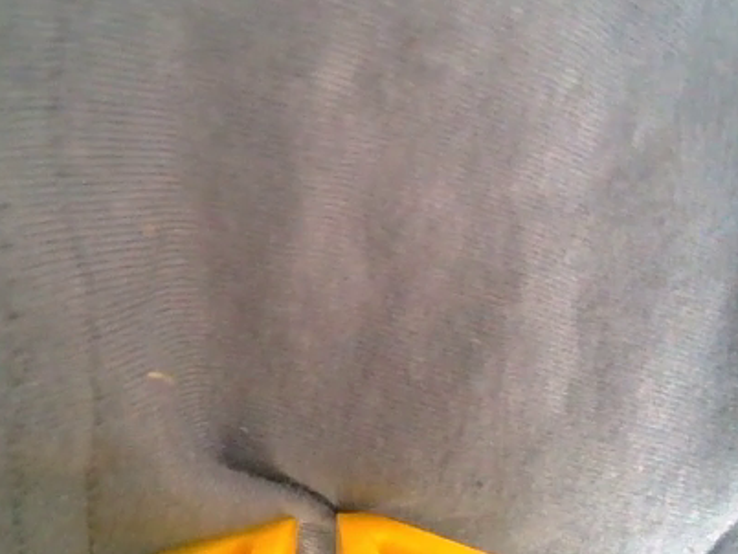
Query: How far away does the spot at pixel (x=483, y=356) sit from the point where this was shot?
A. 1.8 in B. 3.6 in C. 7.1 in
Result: B. 3.6 in
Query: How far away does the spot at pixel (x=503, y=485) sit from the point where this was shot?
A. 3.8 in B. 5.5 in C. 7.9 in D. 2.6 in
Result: A. 3.8 in
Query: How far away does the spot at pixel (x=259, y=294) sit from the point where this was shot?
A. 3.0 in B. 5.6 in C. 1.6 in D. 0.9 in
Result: A. 3.0 in
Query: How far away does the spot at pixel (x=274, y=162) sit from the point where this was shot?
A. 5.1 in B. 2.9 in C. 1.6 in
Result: B. 2.9 in
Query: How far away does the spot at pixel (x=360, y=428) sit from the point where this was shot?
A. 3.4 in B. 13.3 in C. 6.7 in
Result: A. 3.4 in
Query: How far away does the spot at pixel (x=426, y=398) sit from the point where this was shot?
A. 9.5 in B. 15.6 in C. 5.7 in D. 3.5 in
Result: D. 3.5 in
